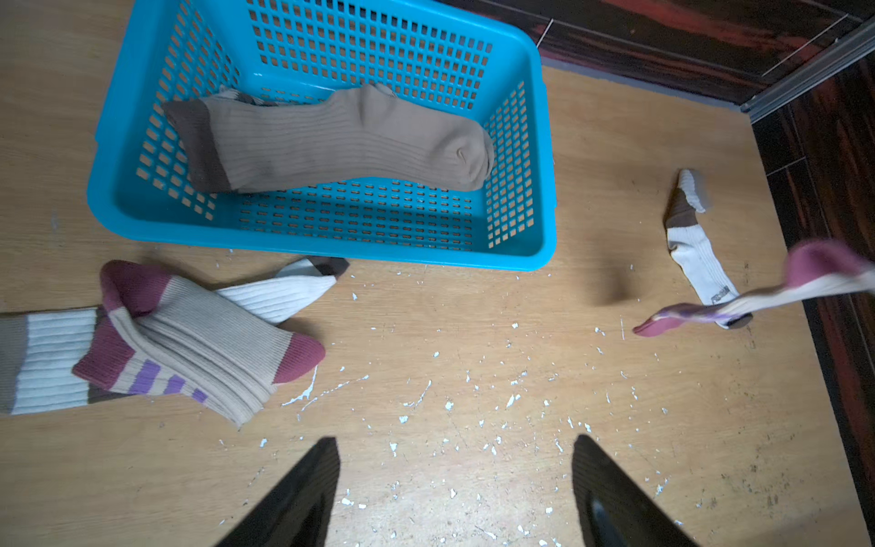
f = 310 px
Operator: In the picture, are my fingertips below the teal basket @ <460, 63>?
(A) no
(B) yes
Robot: B
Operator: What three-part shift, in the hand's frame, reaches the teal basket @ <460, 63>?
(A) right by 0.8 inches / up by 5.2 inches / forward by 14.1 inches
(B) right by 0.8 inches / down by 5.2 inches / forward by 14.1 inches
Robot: A
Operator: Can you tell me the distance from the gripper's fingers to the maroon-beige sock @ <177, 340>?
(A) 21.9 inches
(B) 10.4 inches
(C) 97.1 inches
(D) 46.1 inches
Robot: B
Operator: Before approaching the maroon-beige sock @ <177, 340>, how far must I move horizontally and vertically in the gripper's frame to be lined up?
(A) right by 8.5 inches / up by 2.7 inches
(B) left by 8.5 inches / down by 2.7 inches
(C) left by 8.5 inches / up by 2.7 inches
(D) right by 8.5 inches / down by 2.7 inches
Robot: B
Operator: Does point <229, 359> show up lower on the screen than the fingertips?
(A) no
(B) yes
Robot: A
